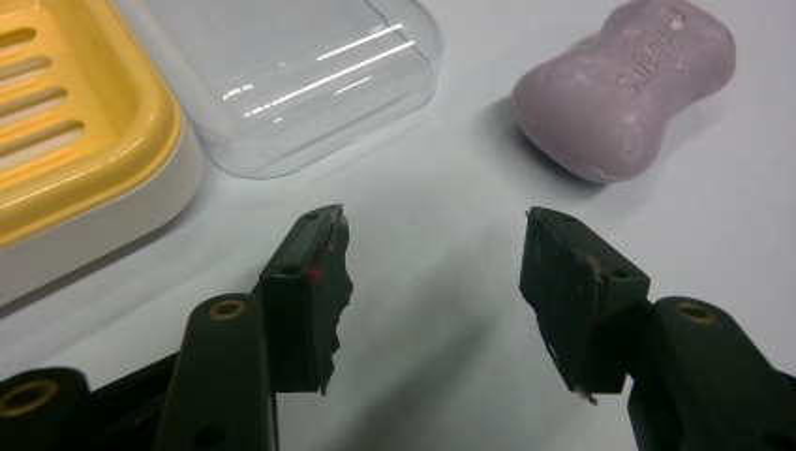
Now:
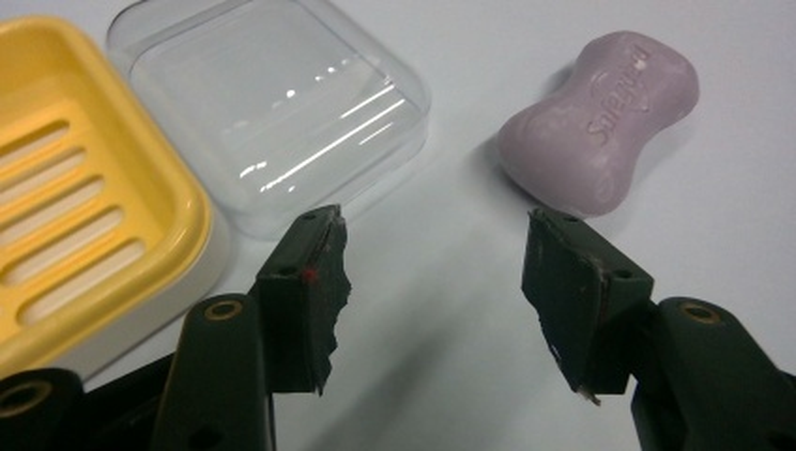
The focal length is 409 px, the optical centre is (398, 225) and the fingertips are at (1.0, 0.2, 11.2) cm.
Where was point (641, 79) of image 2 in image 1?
[676, 39]
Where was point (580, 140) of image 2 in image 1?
[609, 91]
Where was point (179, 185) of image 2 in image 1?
[146, 90]
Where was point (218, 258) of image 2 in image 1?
[184, 184]
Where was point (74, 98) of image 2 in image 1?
[46, 7]
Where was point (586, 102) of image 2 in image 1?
[617, 54]
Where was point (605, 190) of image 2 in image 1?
[633, 148]
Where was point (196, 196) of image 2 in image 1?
[165, 106]
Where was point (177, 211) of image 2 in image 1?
[138, 116]
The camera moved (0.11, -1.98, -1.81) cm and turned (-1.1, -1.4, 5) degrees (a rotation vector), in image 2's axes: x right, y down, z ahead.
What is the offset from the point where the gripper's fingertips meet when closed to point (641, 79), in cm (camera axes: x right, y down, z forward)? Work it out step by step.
Match in image 1: (676, 39)
Lens distortion: small
Corrected for the turn = (676, 39) rotated by (1.1, 1.4, -5) degrees = (675, 2)
Disparity in y = 2 - 79 = -77 px
Pixels from centre = 2 - 225 = -223 px
Depth = (focal length * move down - pixels from centre * move ahead) / disparity = (409 * (-1.98) - (-223) * (-1.81)) / (-77) = (-809.82 - 403.63) / (-77) = -1213.45 / (-77) = 15.8 cm
Right of the camera = (x - centre x) * depth / focal length = (641 - 398) * 15.8 / 409 = 9.4 cm
Down from the camera = (y - centre y) * depth / focal length = (79 - 225) * 15.8 / 409 = -5.6 cm
From the fingertips = (right, down, depth) - fingertips = (9.4, -5.6, 15.8) - (1.0, 0.2, 11.2) = (8.4, -5.8, 4.6) cm
Between the fingers? no
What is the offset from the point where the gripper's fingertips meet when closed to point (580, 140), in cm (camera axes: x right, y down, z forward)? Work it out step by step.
Match in image 1: (609, 91)
Lens distortion: small
Corrected for the turn = (609, 91) rotated by (1.1, 1.4, -5) degrees = (610, 62)
Disparity in y = 62 - 140 = -78 px
Pixels from centre = 62 - 225 = -163 px
Depth = (focal length * move down - pixels from centre * move ahead) / disparity = (409 * (-1.98) - (-163) * (-1.81)) / (-78) = (-809.82 - 295.03) / (-78) = -1104.85 / (-78) = 14.2 cm
Right of the camera = (x - centre x) * depth / focal length = (580 - 398) * 14.2 / 409 = 6.3 cm
Down from the camera = (y - centre y) * depth / focal length = (140 - 225) * 14.2 / 409 = -3.0 cm
From the fingertips = (right, down, depth) - fingertips = (6.3, -3.0, 14.2) - (1.0, 0.2, 11.2) = (5.3, -3.2, 3.0) cm
Between the fingers? no
